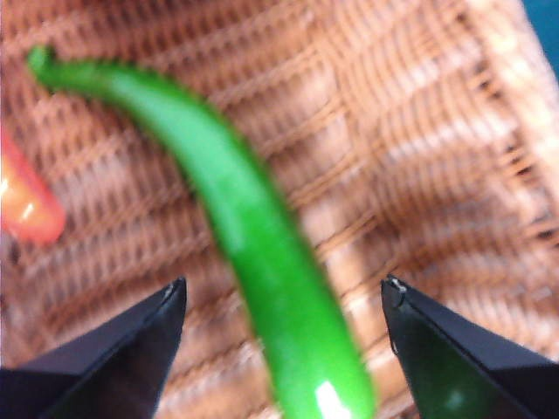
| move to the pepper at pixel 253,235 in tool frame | 0 in left, 1 in up and 0 in back. |
